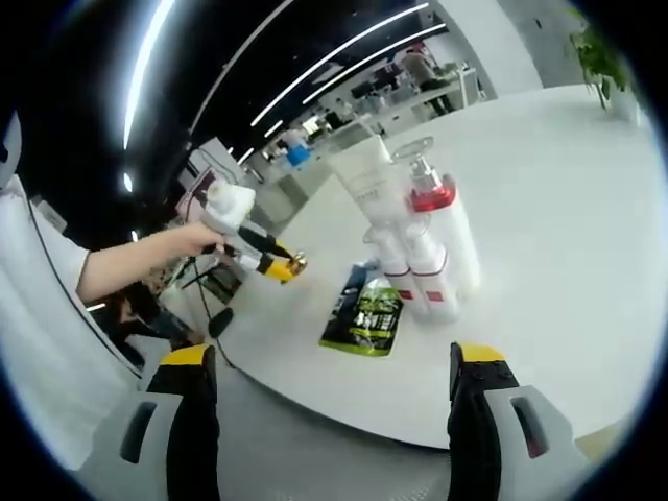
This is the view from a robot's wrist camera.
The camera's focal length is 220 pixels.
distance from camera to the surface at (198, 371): 7.4 centimetres
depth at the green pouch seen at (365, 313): 28.1 centimetres
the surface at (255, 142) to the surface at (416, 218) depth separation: 428.5 centimetres
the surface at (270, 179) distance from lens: 349.9 centimetres
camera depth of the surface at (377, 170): 17.1 centimetres
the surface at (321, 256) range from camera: 49.1 centimetres
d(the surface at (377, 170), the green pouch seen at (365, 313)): 18.4 centimetres
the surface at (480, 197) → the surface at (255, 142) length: 520.3 centimetres
